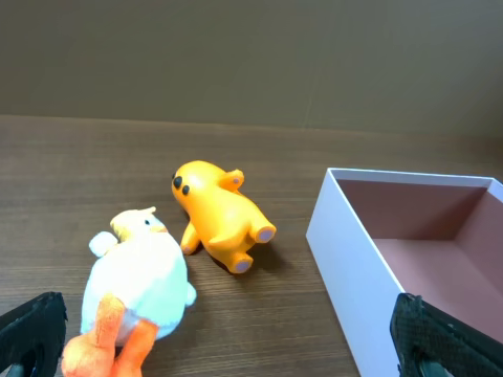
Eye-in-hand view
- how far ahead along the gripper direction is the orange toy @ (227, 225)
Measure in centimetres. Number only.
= 19.1
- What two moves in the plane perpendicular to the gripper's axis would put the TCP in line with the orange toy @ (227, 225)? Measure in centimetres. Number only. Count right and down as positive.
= -0.2, 9.2
